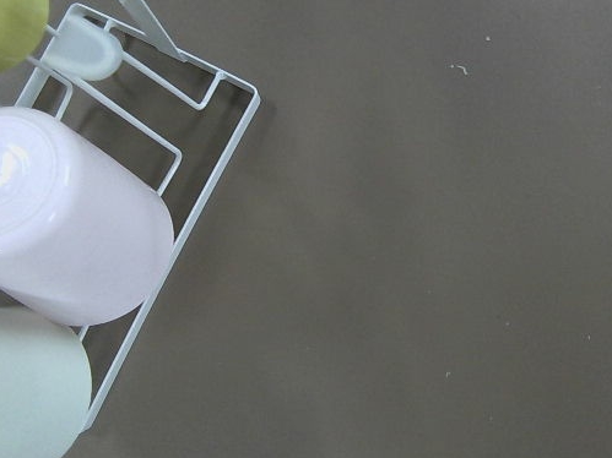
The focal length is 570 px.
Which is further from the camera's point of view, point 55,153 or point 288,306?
point 288,306

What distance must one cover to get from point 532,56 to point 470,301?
0.512 ft

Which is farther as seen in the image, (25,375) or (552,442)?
(552,442)

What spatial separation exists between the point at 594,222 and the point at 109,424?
1.001 feet

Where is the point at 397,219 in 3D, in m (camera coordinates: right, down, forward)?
(0.055, -0.005, 0.338)

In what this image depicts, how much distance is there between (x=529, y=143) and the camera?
339mm

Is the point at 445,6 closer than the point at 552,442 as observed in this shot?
No

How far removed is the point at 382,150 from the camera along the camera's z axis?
343 mm

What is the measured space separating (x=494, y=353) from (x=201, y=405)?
0.171 meters

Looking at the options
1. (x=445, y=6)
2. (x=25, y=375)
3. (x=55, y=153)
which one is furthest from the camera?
(x=445, y=6)

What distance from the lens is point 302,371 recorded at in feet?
1.088

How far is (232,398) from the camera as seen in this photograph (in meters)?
0.332

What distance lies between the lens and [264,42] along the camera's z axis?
353 mm

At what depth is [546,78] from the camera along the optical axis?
1.123 ft

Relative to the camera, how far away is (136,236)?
0.233m

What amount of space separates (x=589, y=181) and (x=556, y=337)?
0.095m

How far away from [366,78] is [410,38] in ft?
0.125

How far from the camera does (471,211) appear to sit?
0.336 metres

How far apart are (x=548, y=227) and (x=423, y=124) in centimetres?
9.6

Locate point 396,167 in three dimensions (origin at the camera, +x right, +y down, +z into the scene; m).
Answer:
(0.055, -0.037, 0.341)

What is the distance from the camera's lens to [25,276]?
7.90 inches

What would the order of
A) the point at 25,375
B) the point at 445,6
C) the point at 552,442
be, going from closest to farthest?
the point at 25,375 < the point at 552,442 < the point at 445,6

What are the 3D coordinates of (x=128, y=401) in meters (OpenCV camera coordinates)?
(-0.102, 0.099, 0.335)
